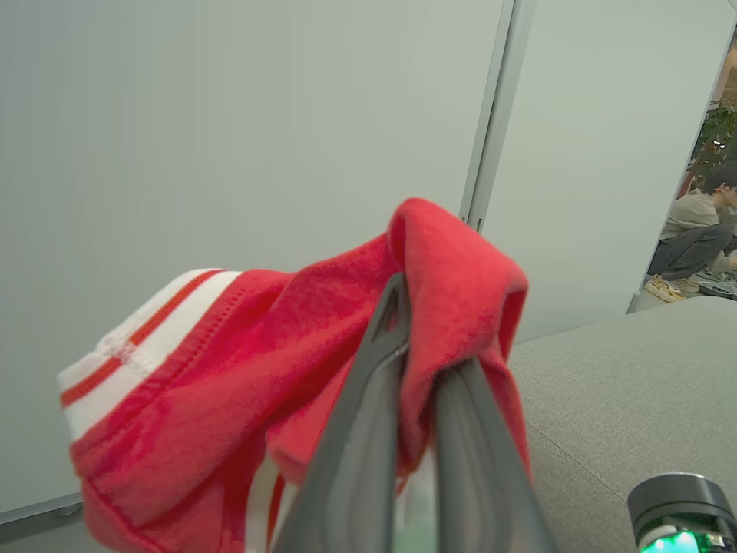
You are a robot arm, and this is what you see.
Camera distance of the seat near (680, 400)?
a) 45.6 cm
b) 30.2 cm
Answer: a
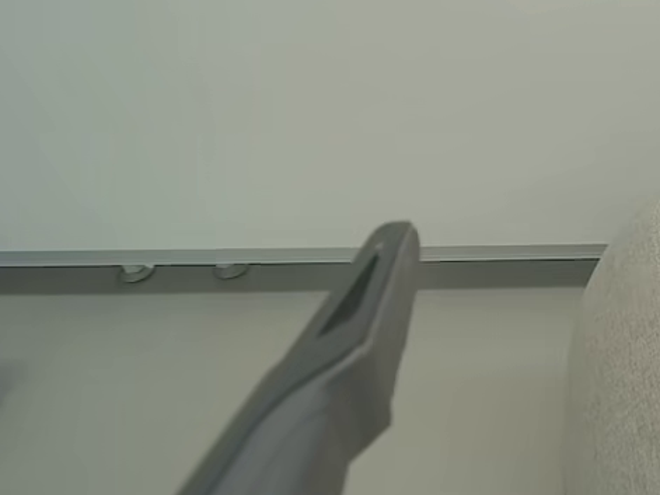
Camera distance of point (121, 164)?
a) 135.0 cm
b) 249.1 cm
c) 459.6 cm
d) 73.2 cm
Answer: d
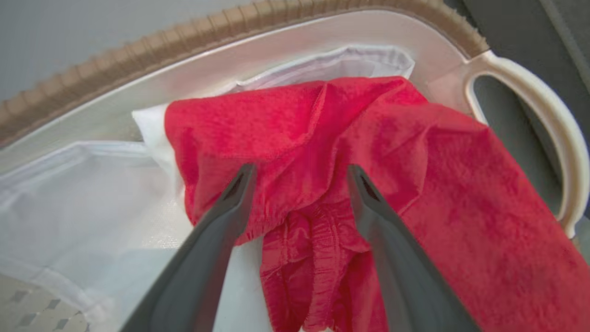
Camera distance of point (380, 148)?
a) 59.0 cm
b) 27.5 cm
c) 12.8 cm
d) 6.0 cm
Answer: c
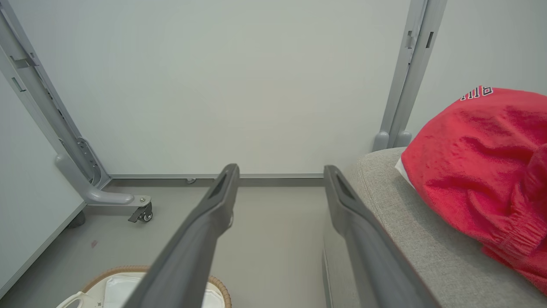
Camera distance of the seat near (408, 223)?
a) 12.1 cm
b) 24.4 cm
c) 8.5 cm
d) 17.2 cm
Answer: b
